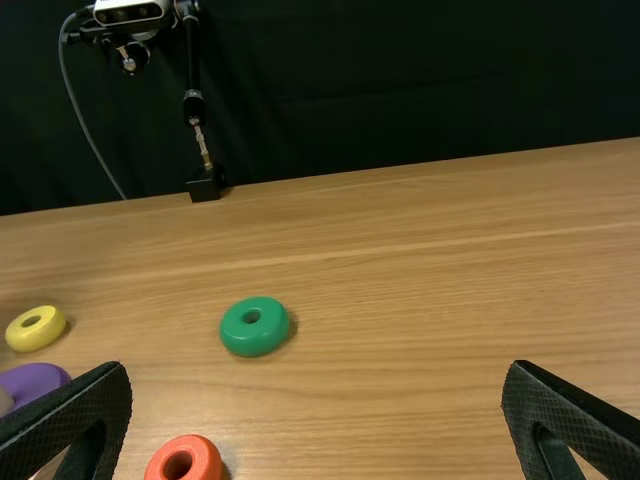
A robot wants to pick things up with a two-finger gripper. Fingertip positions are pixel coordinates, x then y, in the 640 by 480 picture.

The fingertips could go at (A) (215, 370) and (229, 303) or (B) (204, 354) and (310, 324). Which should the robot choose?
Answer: B

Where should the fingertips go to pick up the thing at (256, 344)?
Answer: [[210, 347], [300, 316]]

